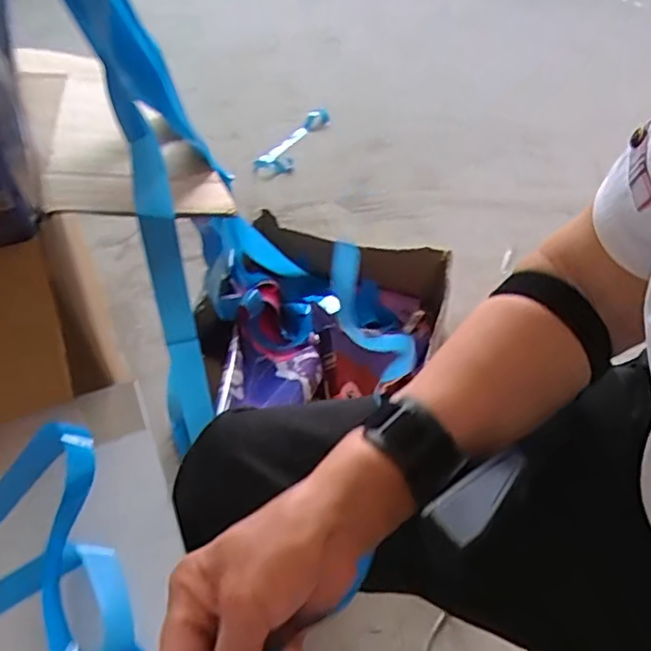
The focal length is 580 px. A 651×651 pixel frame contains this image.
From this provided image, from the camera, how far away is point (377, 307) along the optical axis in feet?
3.473

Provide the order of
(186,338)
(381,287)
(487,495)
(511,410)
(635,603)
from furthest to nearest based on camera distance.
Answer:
(381,287), (186,338), (635,603), (511,410), (487,495)

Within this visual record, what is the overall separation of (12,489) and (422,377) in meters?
0.310

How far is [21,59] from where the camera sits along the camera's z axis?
790 mm

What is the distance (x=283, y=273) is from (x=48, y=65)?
1.580 feet

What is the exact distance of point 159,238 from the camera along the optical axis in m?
0.622

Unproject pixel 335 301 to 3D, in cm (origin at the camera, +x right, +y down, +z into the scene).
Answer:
(1.7, -4.1, 100.2)

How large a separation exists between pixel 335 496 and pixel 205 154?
59.4 centimetres

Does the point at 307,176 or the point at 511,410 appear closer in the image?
the point at 511,410

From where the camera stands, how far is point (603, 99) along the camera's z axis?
1946mm

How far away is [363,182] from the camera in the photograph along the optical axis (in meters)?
1.383

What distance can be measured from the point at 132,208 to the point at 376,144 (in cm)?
103.4

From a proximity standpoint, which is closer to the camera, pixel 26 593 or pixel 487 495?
pixel 487 495

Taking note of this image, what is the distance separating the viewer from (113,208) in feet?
1.989

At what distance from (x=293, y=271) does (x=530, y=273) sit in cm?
75.1

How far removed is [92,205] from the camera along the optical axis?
0.594 m

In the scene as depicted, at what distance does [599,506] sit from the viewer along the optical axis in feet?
1.341

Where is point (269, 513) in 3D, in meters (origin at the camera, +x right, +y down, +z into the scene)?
(-0.028, 0.094, 0.294)

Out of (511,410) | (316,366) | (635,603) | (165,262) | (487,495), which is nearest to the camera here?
(487,495)

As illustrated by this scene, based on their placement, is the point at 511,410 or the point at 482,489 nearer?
the point at 482,489

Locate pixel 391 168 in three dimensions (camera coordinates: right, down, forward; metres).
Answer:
(0.165, -0.391, 1.453)

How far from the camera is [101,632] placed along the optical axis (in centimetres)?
36.2

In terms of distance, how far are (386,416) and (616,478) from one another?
0.202 meters
